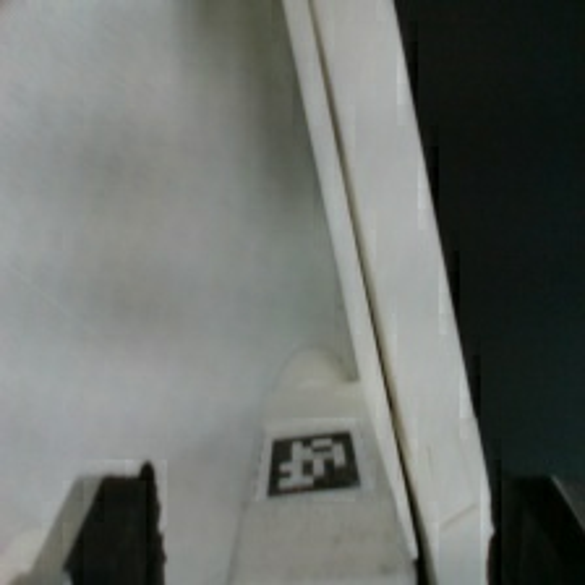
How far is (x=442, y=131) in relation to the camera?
143 mm

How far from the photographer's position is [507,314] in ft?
0.485

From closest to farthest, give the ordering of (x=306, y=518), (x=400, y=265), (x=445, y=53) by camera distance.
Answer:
(x=306, y=518) → (x=400, y=265) → (x=445, y=53)

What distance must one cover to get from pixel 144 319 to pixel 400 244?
92 mm

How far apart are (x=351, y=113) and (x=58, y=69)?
0.102 metres

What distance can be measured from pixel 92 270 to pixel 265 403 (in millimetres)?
68

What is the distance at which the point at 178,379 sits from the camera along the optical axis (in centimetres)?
15.2

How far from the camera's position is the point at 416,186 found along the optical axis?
118 mm

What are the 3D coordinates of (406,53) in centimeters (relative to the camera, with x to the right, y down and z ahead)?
(3.7, -4.5, 14.1)

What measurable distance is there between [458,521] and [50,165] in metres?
0.152

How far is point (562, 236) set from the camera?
145 millimetres

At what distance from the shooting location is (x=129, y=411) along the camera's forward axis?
6.06 inches

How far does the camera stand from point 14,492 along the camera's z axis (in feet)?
0.521

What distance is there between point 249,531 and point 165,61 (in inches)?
3.98

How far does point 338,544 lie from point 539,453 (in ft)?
0.371

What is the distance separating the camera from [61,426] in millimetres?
155

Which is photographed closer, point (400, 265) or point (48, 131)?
point (400, 265)

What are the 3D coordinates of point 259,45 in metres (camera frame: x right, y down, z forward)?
(-0.012, -0.046, 0.140)

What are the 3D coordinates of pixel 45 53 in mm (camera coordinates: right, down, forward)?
(-87, -46, 143)

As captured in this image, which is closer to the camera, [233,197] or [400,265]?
[400,265]

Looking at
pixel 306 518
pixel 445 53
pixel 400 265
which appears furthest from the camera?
pixel 445 53

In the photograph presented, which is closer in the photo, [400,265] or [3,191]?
[400,265]

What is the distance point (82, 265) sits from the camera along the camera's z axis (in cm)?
14.9
